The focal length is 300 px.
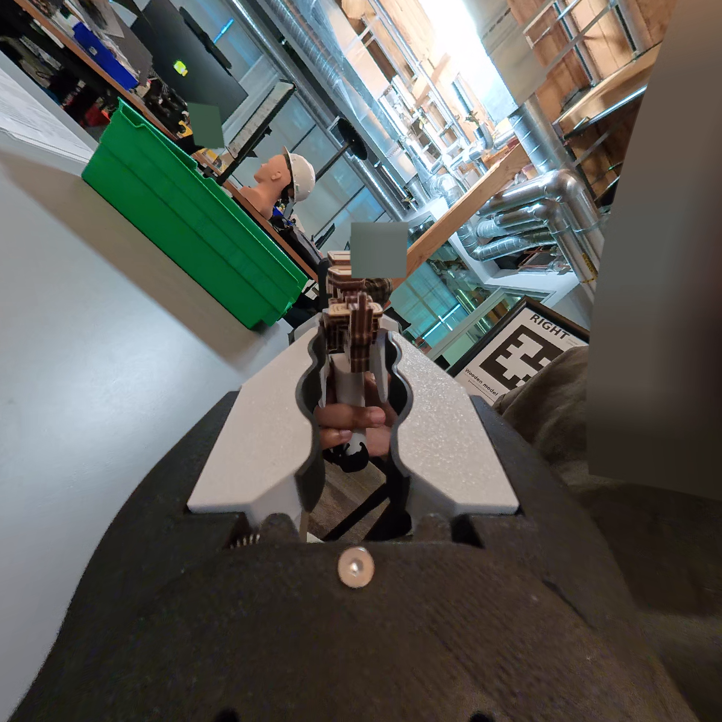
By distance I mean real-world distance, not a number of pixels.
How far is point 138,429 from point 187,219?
1.046 ft

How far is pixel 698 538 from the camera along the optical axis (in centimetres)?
17.0

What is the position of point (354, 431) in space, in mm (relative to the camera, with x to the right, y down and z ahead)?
(-6, 59, 255)

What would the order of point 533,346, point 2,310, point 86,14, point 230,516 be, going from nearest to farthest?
point 230,516, point 2,310, point 533,346, point 86,14

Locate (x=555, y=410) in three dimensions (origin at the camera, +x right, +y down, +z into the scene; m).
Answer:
(0.195, 0.049, 0.302)

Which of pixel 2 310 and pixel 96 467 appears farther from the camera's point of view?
pixel 2 310

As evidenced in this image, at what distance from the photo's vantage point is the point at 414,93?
3.761 m

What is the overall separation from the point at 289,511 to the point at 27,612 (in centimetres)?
10.2

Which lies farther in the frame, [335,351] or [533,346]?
[533,346]

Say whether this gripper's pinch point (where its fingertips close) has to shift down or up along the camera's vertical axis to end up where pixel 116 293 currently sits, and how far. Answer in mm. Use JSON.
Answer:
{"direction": "up", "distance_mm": 42}

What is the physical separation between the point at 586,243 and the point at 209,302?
2.859 meters

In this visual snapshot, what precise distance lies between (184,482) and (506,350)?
2.630ft

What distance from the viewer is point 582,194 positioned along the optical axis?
2.140 m

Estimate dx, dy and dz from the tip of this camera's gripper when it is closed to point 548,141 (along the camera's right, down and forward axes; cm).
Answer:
(139.8, -162.2, 211.1)

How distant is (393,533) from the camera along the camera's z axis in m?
0.426

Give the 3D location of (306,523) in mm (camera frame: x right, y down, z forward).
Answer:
(-42, 126, 235)

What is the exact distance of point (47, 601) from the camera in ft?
0.327

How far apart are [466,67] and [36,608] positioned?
125.78 inches

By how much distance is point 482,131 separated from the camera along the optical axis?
8.298 ft

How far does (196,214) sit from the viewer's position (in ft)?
1.262

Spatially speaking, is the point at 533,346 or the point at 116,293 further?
the point at 533,346

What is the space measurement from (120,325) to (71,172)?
11.27 inches

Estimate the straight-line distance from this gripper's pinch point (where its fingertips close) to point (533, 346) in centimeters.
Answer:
72.0

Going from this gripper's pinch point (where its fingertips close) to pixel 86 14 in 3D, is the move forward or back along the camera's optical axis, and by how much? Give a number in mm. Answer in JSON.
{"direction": "forward", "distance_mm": 1740}

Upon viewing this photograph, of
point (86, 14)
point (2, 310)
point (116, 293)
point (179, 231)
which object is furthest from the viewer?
point (86, 14)

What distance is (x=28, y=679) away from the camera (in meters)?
0.086

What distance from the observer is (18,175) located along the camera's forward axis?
26.7 cm
